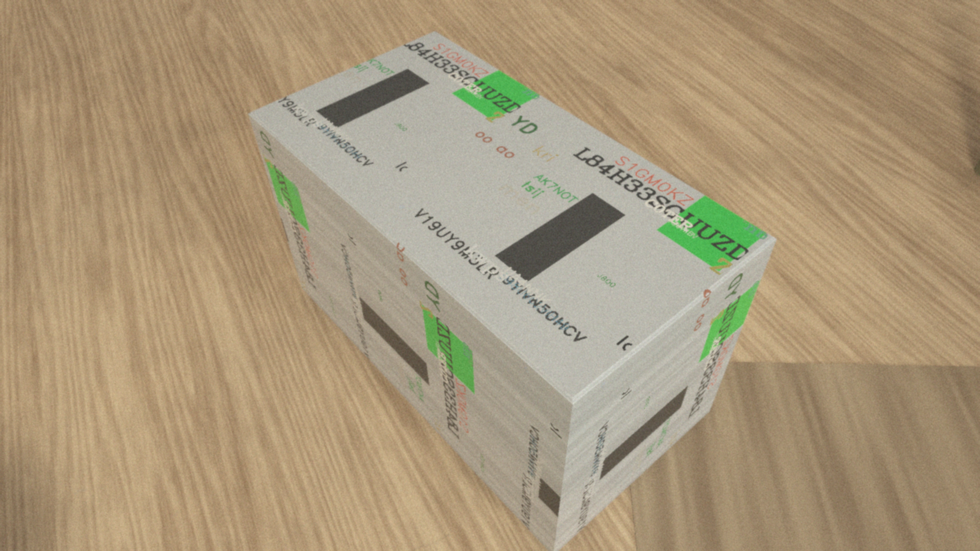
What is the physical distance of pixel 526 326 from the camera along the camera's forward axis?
5.85 inches

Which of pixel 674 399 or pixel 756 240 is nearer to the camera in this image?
pixel 756 240

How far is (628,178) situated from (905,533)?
12.2 cm

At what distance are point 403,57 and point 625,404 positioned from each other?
0.125 meters

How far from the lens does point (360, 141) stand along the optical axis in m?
0.191

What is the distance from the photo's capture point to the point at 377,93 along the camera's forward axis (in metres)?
0.206

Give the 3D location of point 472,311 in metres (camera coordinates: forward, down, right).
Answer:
(0.152, 0.008, -0.004)

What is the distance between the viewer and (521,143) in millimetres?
190

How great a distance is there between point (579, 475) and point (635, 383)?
2.7 cm

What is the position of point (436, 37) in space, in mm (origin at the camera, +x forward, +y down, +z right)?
(226, -74, -17)

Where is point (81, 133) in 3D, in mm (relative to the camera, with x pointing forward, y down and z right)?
(322, -63, -181)

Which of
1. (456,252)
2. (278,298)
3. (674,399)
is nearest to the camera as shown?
(456,252)

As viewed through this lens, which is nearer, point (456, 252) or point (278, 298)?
point (456, 252)

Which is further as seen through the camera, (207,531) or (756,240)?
(207,531)

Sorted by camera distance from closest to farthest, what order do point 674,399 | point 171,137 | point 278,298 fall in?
point 674,399
point 278,298
point 171,137

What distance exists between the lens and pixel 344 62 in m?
0.359

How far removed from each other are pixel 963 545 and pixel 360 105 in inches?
7.91

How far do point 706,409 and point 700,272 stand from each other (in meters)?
0.072

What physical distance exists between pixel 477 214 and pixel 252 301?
118 mm

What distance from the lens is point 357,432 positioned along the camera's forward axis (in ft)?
0.717

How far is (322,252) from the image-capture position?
0.214m

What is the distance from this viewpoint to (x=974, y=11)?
383mm

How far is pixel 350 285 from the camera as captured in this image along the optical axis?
209 mm
